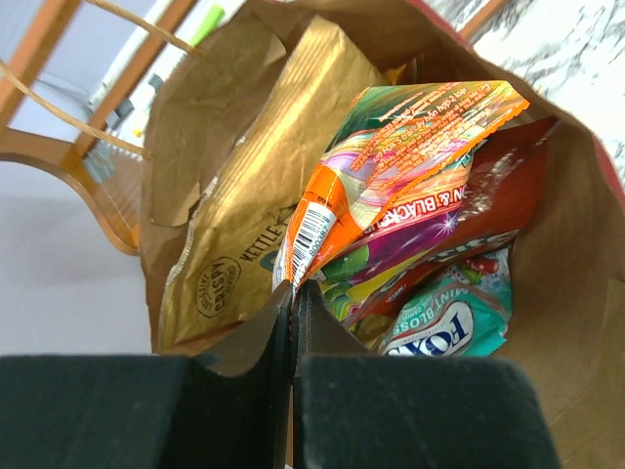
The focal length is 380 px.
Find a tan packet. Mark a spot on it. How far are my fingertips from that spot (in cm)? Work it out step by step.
Where the fingertips would meet: at (297, 287), depth ≈ 14.9 cm
Tan packet: at (218, 283), depth ≈ 27.5 cm
Ahead = object depth - fingertip depth = 27.5 - 14.9 = 12.6 cm
Right of the fingertips ≈ -6.3 cm
Down from the fingertips ≈ 1.3 cm
Distance = √(ahead² + right² + down²) = √(12.6² + (-6.3)² + 1.3²) = 14.1 cm
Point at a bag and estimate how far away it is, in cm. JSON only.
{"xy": [567, 264], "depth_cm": 23.7}
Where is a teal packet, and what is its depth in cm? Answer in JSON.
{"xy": [459, 317], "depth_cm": 27.8}
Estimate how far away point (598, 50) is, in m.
0.354
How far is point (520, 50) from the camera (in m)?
0.378
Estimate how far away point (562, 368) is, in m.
0.224
